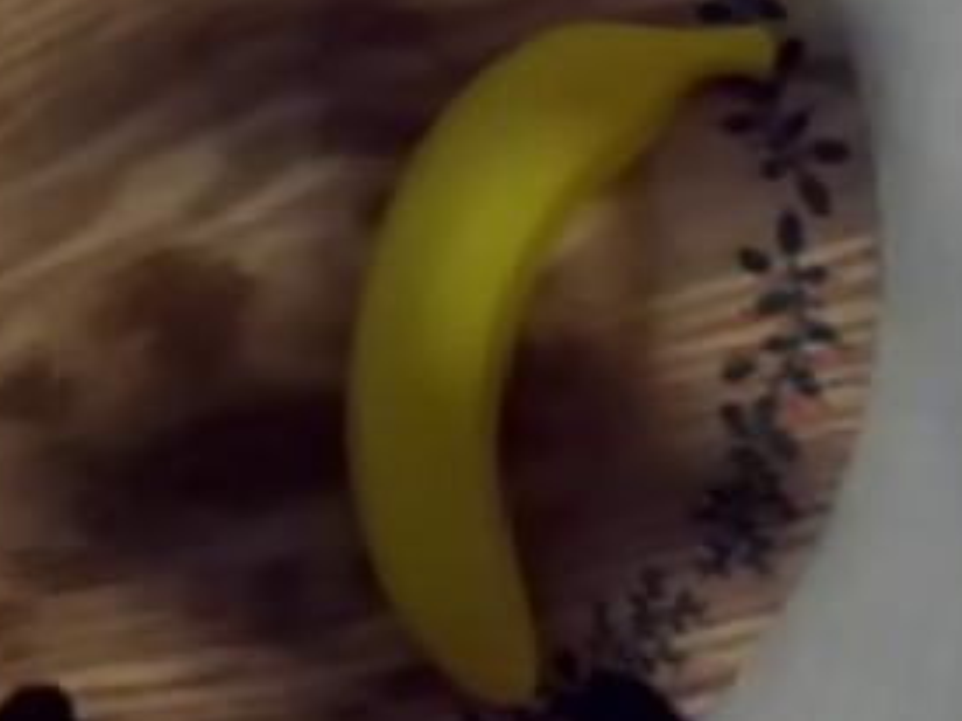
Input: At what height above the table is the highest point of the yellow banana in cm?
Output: 3.9 cm
